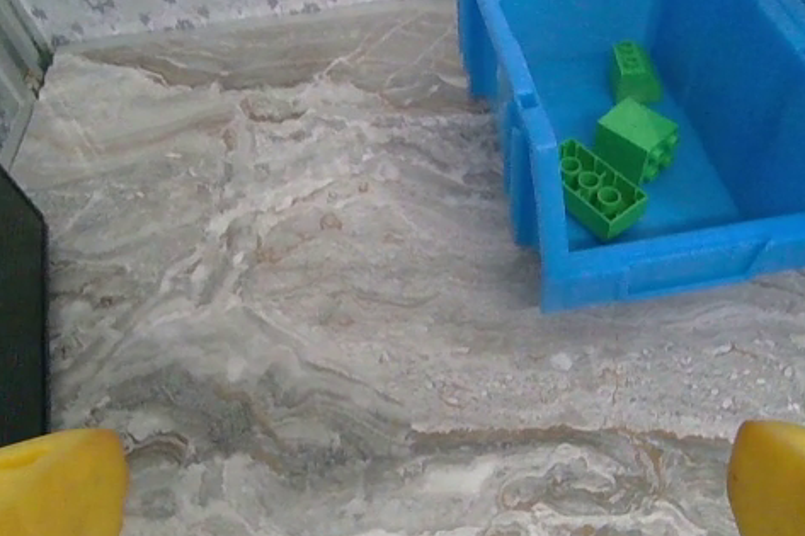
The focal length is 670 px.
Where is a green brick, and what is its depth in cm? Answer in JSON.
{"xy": [633, 75], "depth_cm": 44.8}
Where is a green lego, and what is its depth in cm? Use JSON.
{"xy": [603, 201], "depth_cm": 39.5}
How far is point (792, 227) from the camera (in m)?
0.324
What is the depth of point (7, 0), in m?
0.561
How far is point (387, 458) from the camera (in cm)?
33.0
